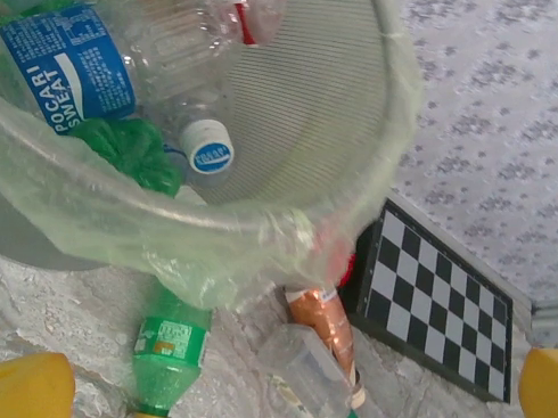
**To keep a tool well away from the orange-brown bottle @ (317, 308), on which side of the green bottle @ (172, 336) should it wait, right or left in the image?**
left

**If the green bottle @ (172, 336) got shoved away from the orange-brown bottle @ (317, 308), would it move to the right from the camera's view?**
no

